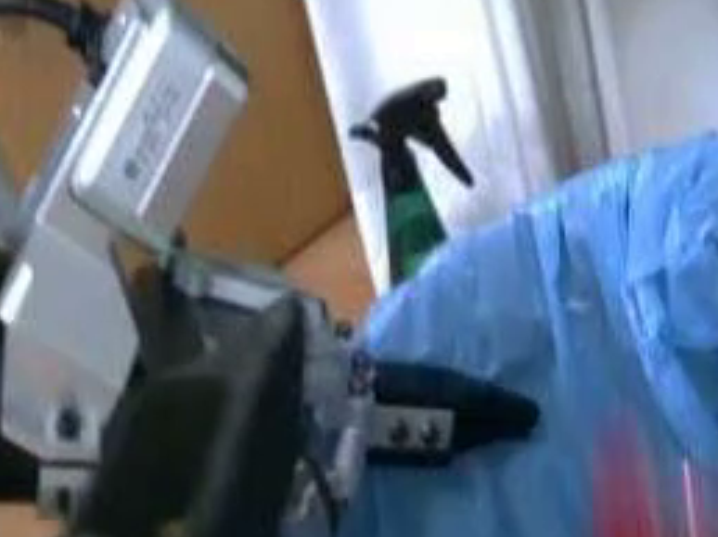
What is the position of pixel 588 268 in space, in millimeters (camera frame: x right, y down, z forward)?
(66, 0, 252)

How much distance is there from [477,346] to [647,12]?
25.5 cm

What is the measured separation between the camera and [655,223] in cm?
23.5

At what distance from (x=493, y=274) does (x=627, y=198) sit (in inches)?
1.70

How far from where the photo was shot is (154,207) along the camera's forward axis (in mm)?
215

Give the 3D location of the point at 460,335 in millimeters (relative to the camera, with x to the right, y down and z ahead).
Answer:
(31, 15, 270)

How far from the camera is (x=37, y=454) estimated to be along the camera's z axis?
0.219 metres

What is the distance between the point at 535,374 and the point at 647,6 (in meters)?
0.249

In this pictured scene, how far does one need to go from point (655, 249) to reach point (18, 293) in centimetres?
16.0

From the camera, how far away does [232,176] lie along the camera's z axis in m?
0.984

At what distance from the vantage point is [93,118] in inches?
8.22

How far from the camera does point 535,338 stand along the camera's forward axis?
0.882ft

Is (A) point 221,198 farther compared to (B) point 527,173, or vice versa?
(A) point 221,198

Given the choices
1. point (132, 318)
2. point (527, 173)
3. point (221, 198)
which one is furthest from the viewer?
point (221, 198)

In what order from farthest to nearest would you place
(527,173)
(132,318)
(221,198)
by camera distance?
1. (221,198)
2. (527,173)
3. (132,318)

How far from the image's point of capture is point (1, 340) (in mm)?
217

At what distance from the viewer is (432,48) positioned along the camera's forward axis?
796 millimetres

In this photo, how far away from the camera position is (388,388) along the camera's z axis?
0.864 ft

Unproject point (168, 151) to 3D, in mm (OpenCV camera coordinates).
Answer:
(-43, -20, 213)

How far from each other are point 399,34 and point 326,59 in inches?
2.63

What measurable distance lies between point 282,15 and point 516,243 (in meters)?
0.738

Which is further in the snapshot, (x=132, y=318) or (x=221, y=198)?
(x=221, y=198)
